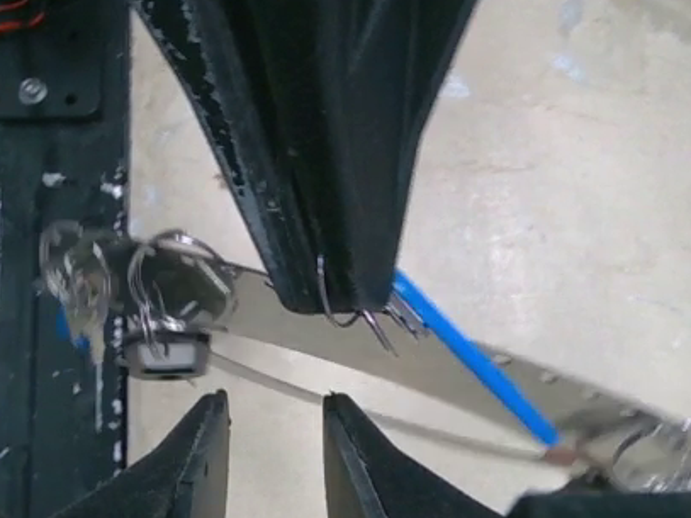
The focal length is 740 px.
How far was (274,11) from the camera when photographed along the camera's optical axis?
0.286ft

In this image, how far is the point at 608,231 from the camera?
0.404 m

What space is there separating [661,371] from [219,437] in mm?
316

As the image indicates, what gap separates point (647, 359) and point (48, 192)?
315 mm

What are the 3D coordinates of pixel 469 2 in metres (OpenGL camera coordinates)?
(0.019, 0.041, -0.118)

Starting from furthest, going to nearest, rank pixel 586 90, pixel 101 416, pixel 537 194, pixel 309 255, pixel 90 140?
pixel 586 90, pixel 537 194, pixel 90 140, pixel 101 416, pixel 309 255

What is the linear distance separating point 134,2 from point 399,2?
0.040m

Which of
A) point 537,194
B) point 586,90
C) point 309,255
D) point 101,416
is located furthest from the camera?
point 586,90

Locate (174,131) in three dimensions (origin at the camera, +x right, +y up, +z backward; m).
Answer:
(-0.092, 0.068, -0.389)

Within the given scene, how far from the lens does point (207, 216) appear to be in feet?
1.234

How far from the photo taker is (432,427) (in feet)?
1.170

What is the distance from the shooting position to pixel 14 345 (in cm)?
33.6

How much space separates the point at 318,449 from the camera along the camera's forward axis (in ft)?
1.137

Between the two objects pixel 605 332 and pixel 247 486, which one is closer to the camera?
pixel 247 486

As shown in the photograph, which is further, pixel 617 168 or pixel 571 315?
pixel 617 168

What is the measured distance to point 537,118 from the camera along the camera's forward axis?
422 millimetres

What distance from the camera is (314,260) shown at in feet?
0.359

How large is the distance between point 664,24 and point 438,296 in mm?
229

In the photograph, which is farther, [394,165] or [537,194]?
[537,194]

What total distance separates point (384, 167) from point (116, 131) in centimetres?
30.4

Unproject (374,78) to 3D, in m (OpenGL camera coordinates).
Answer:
(0.004, 0.025, -0.104)

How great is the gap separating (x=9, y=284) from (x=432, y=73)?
29.1cm

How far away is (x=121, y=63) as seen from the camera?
393 millimetres
